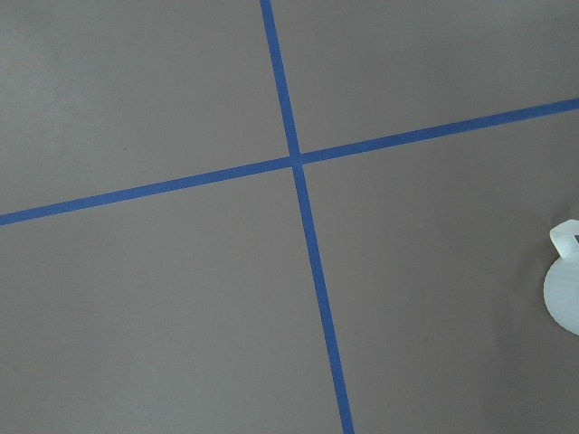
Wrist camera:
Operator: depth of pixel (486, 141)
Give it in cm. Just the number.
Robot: 38
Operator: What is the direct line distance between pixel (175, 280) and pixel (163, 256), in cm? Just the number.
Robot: 3
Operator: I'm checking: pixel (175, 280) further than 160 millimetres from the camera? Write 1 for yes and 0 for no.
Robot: 1
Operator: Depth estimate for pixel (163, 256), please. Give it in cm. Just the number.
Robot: 40
